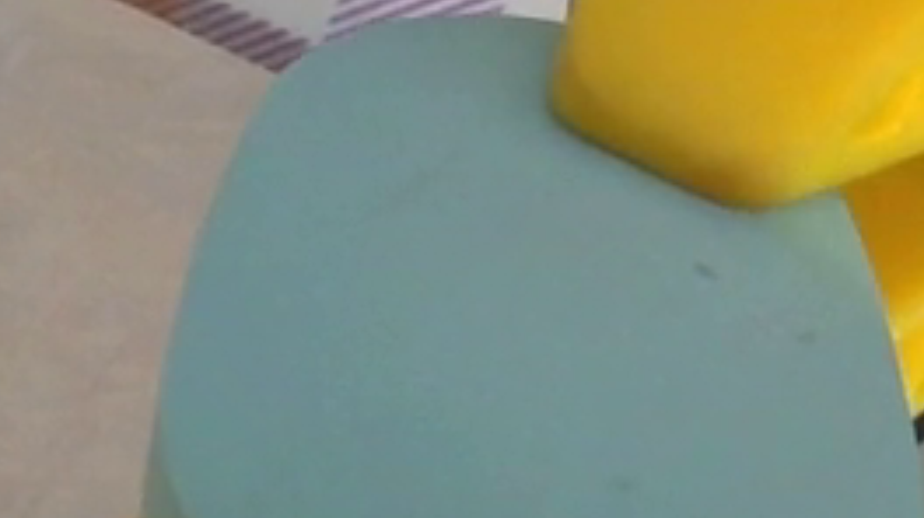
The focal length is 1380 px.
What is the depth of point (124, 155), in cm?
59.5
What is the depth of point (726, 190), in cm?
8.4
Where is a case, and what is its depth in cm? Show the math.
Position in the image: (526, 460)
Edges: (148, 465), (922, 465)
Span in the image = 922 - 148 = 774 px
Physical span ~ 3.8 cm
Distance = focal length * physical span / span in the image = 1380 * 3.8 / 774 = 6.8 cm
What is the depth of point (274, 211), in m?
0.07
